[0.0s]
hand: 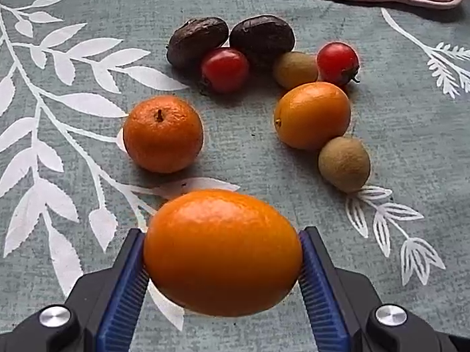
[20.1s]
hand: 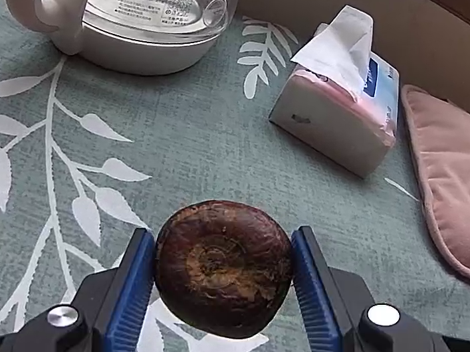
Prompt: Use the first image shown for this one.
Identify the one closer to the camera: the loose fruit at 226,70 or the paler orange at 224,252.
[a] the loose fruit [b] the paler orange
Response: b

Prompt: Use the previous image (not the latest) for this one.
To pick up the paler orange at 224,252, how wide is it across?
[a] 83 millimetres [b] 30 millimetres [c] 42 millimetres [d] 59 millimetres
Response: c

